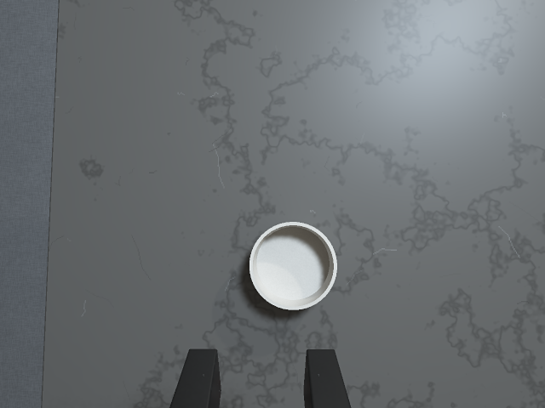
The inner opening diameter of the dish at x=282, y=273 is 0.05 m.
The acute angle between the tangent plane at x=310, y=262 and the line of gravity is 90°.
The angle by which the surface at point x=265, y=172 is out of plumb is 90°.
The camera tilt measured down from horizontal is 86°.
